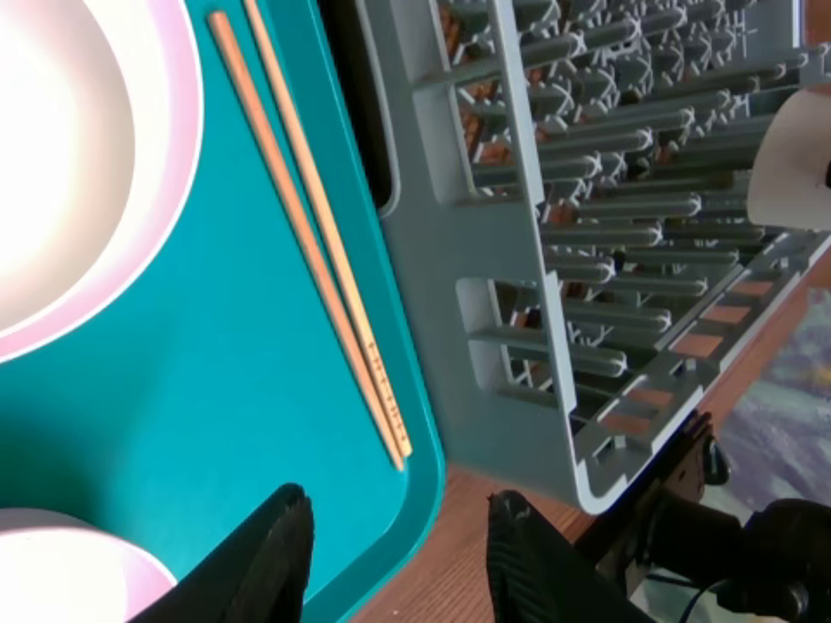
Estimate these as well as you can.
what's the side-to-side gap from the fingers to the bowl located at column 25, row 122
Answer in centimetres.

left by 12.4 centimetres

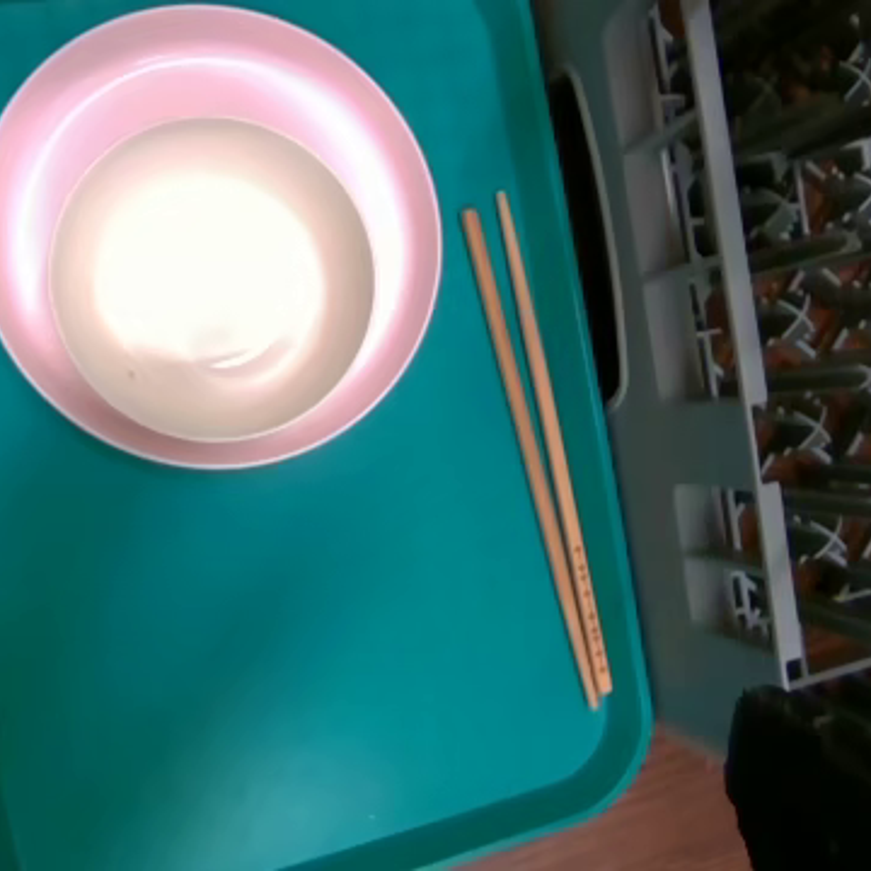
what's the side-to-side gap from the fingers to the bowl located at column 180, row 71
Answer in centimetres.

left by 7.3 centimetres

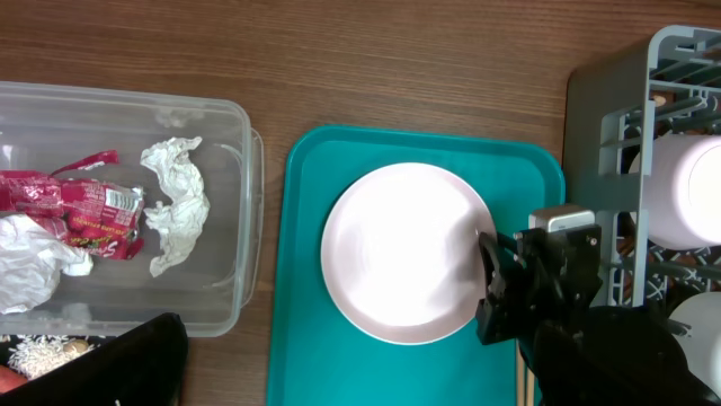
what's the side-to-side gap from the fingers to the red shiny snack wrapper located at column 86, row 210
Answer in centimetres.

left by 26.5 centimetres

